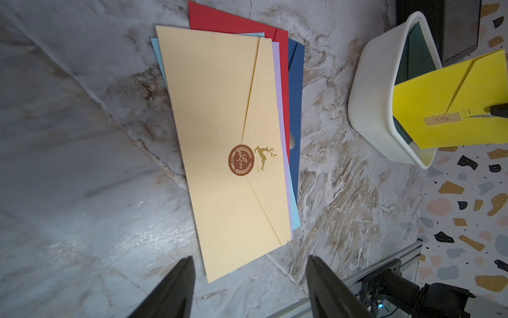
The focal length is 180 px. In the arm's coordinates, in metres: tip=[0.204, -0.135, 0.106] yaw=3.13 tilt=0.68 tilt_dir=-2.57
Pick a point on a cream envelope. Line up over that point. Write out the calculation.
Cream envelope: pixel (225, 142)
Going straight down, the gripper lands at: (196, 210)
Gap right in the image ≈ 0.030 m
Gap up in the image ≈ 0.060 m
Image right, in the arm's axes = (cos(yaw), sin(yaw)) = (cos(3.13), sin(3.13)) = (-1.000, 0.012)
Image up, in the arm's axes = (-sin(yaw), cos(yaw)) = (-0.012, -1.000)
Move = gap right × image right + gap up × image up = 0.030 × (-1.000, 0.012) + 0.060 × (-0.012, -1.000) = (-0.031, -0.060) m
Goal = tip + move = (0.204, -0.135) + (-0.031, -0.060) = (0.173, -0.195) m
Distance to move = √((-0.031)² + (-0.060)²) = 0.068 m
Already lined up (within 0.02 m)? 0.068 ≥ 0.02, so no
